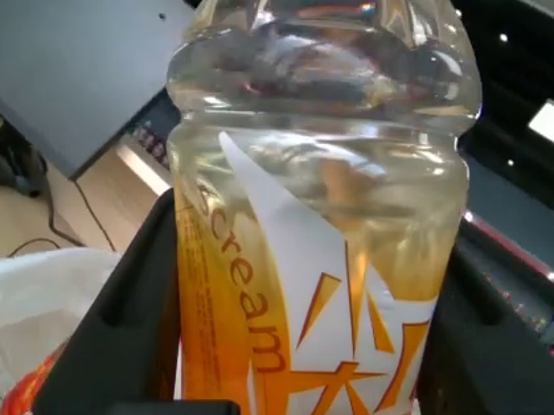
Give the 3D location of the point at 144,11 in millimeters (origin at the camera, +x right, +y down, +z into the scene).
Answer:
(-192, -285, 622)

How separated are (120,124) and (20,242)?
8.08 inches

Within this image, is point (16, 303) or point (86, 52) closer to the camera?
point (16, 303)

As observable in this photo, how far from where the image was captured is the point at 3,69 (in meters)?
0.601

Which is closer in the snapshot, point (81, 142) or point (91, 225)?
point (81, 142)

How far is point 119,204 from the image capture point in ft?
2.331

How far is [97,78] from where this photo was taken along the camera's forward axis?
58.9cm

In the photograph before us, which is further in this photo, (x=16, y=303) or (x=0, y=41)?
(x=0, y=41)

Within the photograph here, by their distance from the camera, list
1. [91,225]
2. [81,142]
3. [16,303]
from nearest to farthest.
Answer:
1. [16,303]
2. [81,142]
3. [91,225]

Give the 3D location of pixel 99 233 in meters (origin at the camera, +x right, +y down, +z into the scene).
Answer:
(-0.292, 0.043, 0.700)

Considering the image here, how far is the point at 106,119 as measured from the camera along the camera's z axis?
569 mm

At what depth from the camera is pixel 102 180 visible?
0.728 m

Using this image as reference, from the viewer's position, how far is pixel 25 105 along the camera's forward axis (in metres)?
0.581

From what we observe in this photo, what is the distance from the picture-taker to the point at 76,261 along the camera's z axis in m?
0.355

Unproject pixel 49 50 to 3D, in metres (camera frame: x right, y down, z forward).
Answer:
(-0.327, -0.225, 0.607)

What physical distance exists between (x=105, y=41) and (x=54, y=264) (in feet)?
1.294

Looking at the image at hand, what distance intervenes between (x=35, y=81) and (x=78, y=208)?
0.221m

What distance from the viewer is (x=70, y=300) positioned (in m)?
0.388

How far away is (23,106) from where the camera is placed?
1.903ft

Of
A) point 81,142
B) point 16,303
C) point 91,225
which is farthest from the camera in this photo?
point 91,225

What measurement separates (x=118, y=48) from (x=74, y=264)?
14.66 inches

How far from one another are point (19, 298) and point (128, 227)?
0.362 metres

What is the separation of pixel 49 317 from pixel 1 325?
0.043 m
